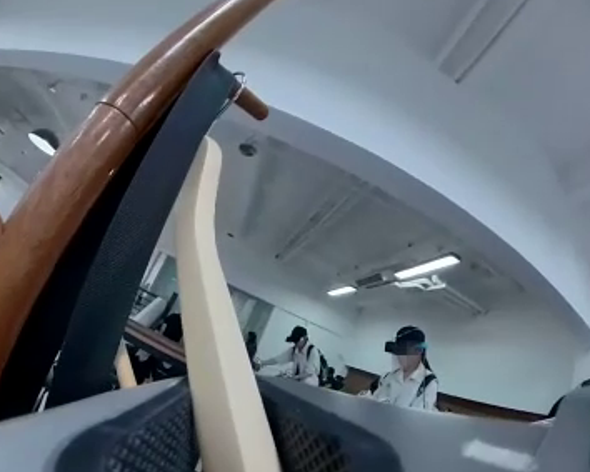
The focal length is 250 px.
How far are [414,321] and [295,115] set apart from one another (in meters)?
4.779

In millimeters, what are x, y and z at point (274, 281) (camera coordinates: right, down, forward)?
(-424, 961, 5360)

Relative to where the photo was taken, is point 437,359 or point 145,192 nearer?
point 145,192

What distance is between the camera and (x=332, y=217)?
400.4cm

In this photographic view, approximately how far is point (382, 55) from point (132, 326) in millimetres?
2166

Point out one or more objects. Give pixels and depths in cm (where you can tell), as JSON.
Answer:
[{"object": "hanger", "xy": [225, 384]}, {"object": "black garment", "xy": [124, 252], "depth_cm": 9.6}]

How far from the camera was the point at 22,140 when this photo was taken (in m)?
3.294

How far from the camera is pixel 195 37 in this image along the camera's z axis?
5.25 inches

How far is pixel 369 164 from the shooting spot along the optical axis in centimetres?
131.4

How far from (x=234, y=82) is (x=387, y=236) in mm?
4015

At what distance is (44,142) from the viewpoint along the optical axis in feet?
7.108

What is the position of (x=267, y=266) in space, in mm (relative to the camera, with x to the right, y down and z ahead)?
(-573, 642, 5386)

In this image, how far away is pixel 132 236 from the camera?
0.100m

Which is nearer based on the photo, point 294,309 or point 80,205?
point 80,205

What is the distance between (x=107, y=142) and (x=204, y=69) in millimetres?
82

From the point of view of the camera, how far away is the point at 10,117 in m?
2.776

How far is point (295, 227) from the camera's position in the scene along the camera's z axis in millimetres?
4520

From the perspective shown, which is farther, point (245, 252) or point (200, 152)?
point (245, 252)
